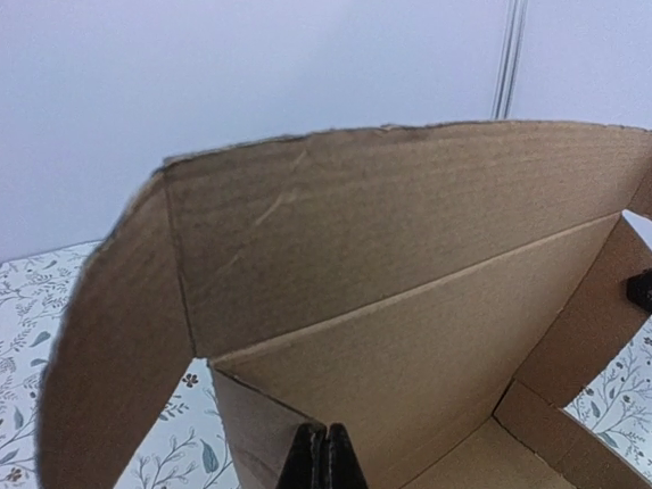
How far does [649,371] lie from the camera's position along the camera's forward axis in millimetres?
374

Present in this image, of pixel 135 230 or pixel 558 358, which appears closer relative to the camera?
pixel 135 230

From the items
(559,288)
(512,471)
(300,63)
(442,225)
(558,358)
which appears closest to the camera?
(442,225)

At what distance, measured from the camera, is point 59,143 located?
0.461 m

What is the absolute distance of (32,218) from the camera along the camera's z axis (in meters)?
0.488

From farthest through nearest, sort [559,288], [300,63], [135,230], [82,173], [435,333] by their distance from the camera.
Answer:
[300,63] > [82,173] > [559,288] > [435,333] > [135,230]

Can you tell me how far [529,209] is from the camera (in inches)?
4.98

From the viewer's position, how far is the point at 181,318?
7.6cm

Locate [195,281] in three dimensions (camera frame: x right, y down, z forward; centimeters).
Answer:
(-2.6, 0.7, 7.3)

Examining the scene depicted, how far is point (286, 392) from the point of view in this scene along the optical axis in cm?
11.4

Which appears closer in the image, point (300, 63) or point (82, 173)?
point (82, 173)

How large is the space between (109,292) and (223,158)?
0.031 m

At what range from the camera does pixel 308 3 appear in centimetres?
52.7

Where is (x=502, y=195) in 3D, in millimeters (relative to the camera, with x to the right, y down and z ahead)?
(55, -15, 111)

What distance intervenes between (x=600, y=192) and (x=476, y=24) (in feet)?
2.310

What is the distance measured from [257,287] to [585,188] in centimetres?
14.5

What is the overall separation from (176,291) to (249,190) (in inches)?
0.97

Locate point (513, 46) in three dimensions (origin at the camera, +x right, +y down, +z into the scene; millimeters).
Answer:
(424, -446, 727)

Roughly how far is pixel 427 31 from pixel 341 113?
0.782 ft

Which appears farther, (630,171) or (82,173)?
(82,173)

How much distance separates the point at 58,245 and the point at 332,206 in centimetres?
62.8

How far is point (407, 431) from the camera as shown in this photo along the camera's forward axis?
0.199 meters

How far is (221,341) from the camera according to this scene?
0.288ft
